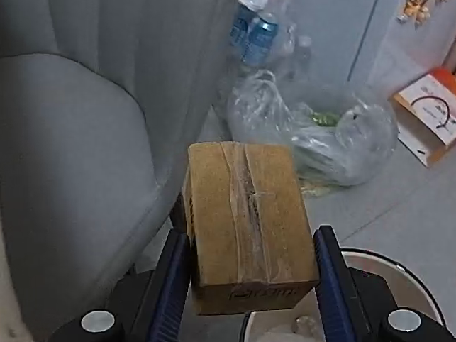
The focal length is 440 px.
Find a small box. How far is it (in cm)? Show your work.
Pixel: (246, 218)
Edges: (188, 231), (307, 219)
Apparent size = sqrt((307 - 188)**2 + (231 - 219)**2) = 120 px
Actual size ~ 3.3 cm
Distance = focal length * actual size / apparent size = 440 * 3.3 / 120 = 12.1 cm
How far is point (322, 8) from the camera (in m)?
1.03
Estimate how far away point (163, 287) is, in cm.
9.2
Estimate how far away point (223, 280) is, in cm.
10.3
